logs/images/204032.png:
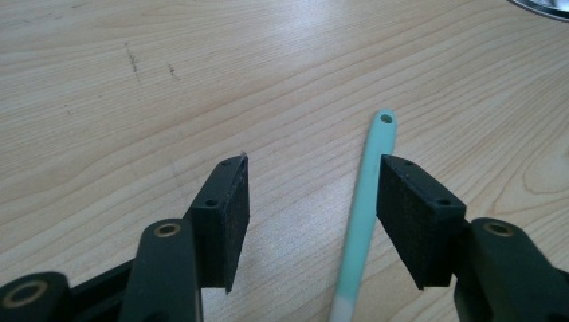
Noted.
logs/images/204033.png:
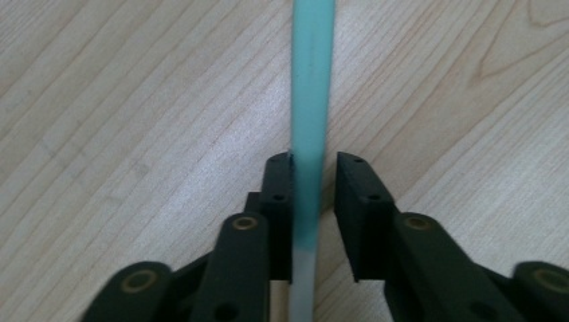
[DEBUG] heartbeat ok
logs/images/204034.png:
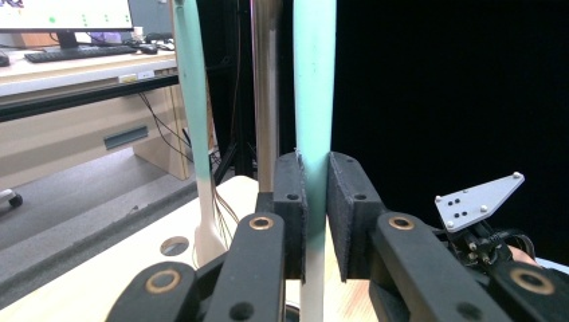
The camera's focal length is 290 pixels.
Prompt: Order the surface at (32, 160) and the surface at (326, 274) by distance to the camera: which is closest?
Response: That's the surface at (326, 274).

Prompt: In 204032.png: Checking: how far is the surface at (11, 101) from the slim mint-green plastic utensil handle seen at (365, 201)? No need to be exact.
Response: roughly 0.21 meters

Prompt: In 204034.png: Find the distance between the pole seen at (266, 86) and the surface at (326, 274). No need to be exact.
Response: Close to 0.37 meters.

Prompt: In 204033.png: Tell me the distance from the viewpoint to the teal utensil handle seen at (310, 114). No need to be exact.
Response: It's roughly 0.11 meters from the lens.

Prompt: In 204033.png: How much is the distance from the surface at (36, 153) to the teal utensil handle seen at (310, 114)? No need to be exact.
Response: Estimated: 0.11 meters.

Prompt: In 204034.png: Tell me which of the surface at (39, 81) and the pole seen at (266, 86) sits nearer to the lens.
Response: The pole seen at (266, 86).

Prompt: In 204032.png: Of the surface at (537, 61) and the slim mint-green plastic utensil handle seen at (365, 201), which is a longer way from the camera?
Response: The surface at (537, 61), I'd say.

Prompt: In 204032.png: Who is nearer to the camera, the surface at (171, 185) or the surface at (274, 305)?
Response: The surface at (274, 305), it seems.

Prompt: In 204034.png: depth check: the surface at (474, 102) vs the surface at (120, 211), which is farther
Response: The surface at (120, 211).

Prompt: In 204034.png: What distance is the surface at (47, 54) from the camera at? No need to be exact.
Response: Around 1.29 meters.

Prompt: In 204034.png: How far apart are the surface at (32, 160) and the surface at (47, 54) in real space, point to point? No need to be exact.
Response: It comes to 0.50 meters.

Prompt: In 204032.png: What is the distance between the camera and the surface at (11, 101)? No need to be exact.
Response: Its depth is about 0.17 meters.

